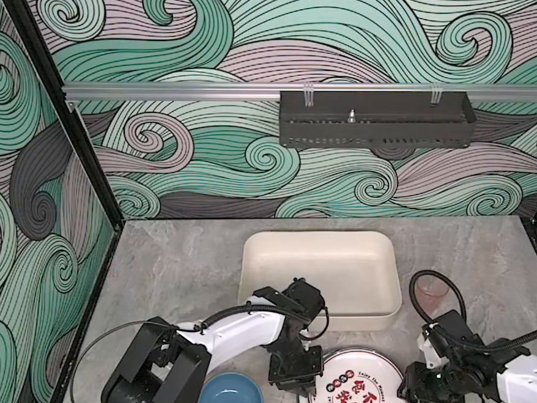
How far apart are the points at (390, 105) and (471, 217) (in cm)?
46.7
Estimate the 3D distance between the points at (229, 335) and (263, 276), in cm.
55.9
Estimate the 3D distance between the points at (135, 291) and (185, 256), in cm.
15.3
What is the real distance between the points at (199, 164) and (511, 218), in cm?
88.3
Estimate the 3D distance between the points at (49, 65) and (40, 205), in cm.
29.3
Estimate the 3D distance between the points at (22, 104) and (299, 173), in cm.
62.6
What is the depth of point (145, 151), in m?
1.130
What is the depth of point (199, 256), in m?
1.170
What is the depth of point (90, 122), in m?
1.053
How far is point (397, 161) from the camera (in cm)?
115.7
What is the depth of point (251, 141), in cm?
111.0
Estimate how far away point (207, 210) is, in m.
1.249
